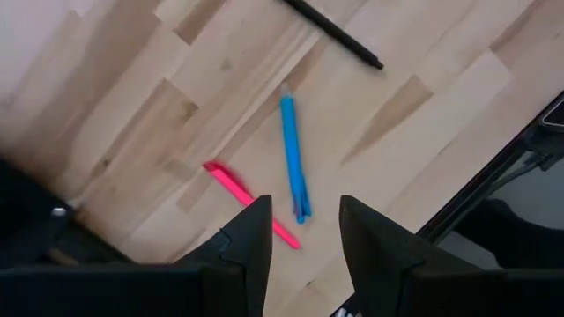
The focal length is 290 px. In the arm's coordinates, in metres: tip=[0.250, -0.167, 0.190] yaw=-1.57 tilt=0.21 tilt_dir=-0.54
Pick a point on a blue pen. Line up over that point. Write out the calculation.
Blue pen: at (293, 158)
Spot straight below the gripper: (274, 148)
Gap right in the image: about 0.019 m
Gap up in the image: about -0.010 m
Image right, in the arm's axes = (cos(yaw), sin(yaw)) = (cos(-1.57), sin(-1.57)) = (0.001, -1.000)
Image up, in the arm's axes = (-sin(yaw), cos(yaw)) = (1.000, 0.001)
Move = gap right * image right + gap up * image up = 0.019 * (0.001, -1.000) + (-0.010) * (1.000, 0.001) = (-0.010, -0.019) m
Goal = tip + move = (0.250, -0.167) + (-0.010, -0.019) = (0.240, -0.186) m
Length of the move = sqrt((-0.010)^2 + (-0.019)^2) = 0.021 m
Already lined up (within 0.02 m)? 0.021 >= 0.02, so no
